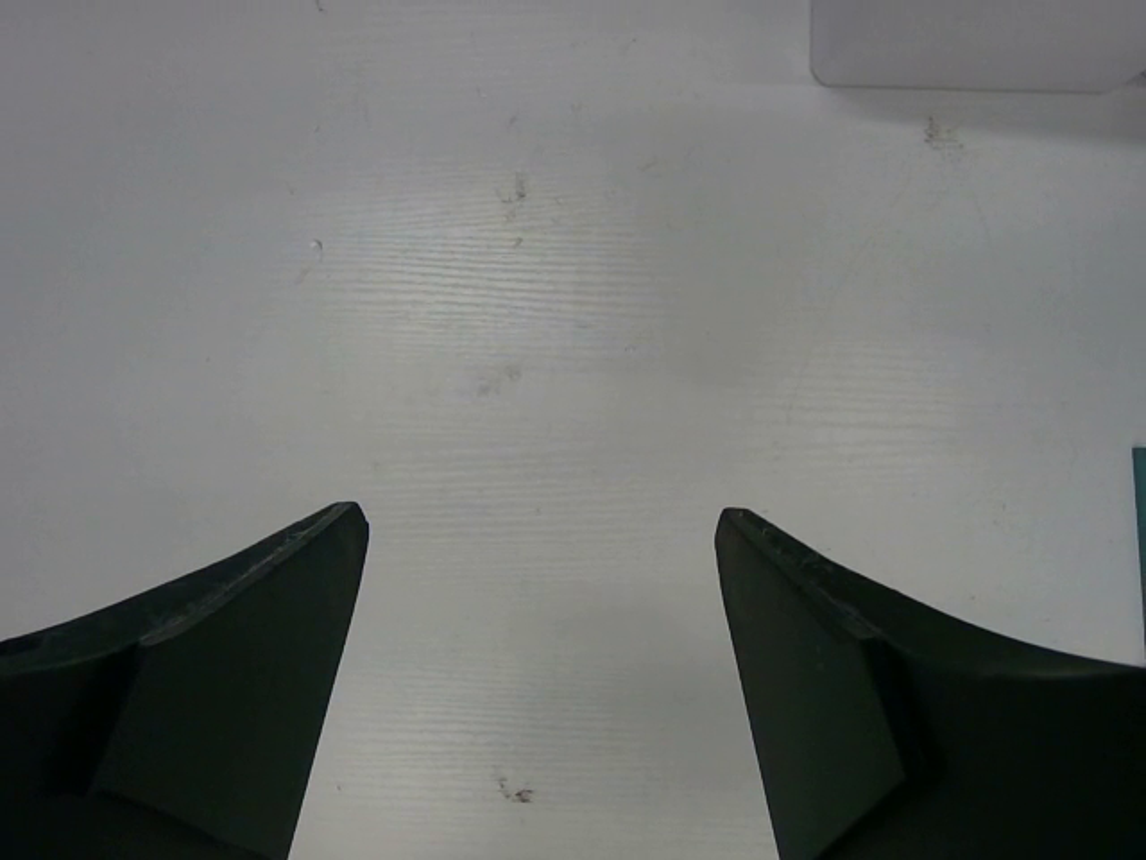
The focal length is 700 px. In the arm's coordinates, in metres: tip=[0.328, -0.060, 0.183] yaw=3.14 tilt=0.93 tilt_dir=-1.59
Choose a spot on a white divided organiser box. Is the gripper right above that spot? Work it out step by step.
White divided organiser box: pixel (1051, 45)
Spot straight below the gripper: (547, 496)
Error right in the picture ≈ 0.202 m
Error up in the picture ≈ 0.181 m
Picture right, in the arm's axes = (cos(yaw), sin(yaw)) = (cos(3.14), sin(3.14)) = (-1.000, 0.002)
Picture up, in the arm's axes = (-sin(yaw), cos(yaw)) = (-0.002, -1.000)
Move = error right × picture right + error up × picture up = 0.202 × (-1.000, 0.002) + 0.181 × (-0.002, -1.000) = (-0.202, -0.181) m
Goal = tip + move = (0.328, -0.060) + (-0.202, -0.181) = (0.126, -0.241) m
Length of the move = √((-0.202)² + (-0.181)²) = 0.271 m
Lined up (within 0.02 m)? 0.271 ≥ 0.02, so no
